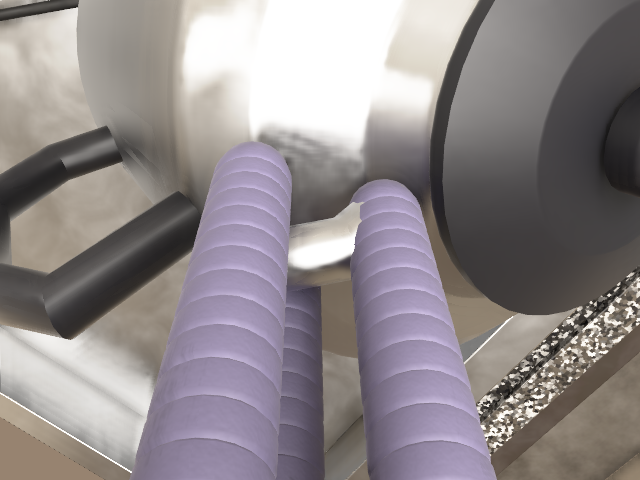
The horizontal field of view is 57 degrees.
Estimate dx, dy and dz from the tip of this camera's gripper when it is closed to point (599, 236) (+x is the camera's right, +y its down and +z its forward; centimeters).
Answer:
(7.2, 0.6, 0.2)

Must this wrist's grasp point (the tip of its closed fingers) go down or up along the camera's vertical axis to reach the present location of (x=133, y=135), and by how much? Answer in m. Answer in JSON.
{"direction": "up", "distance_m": 0.025}

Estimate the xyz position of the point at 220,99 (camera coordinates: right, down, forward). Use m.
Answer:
(-0.023, -0.033, 0.136)

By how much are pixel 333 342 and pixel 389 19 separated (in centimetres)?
9.8

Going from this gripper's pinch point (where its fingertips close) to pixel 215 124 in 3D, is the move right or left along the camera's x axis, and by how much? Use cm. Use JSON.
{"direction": "left", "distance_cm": 2.2}

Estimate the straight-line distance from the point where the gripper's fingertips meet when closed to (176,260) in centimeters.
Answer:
3.8

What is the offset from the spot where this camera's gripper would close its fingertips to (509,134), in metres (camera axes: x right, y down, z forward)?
(0.042, -0.015, -0.020)

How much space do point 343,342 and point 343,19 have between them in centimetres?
9.7

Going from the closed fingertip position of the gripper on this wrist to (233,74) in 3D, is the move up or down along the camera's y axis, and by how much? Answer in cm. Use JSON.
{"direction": "up", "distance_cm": 3.1}

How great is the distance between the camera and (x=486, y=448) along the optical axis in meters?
0.079

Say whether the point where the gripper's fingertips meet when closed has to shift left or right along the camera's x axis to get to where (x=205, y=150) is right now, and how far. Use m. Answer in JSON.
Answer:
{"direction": "left", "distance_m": 0.025}

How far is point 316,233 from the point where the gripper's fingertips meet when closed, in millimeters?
22

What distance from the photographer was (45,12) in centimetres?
53.2

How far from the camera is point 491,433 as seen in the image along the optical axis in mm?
663

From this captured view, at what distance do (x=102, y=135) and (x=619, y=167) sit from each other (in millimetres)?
185

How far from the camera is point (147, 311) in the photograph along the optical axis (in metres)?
0.642

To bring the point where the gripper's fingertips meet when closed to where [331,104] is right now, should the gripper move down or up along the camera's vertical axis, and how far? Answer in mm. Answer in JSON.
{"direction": "up", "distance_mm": 24}

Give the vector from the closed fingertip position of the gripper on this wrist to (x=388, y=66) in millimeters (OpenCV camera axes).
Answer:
(18, -31, -11)

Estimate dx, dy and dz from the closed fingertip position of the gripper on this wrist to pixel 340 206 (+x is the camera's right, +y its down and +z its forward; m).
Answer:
(0.008, -0.001, 0.004)

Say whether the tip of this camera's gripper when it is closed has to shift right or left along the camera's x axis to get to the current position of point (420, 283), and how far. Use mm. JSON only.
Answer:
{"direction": "right", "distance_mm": 20}
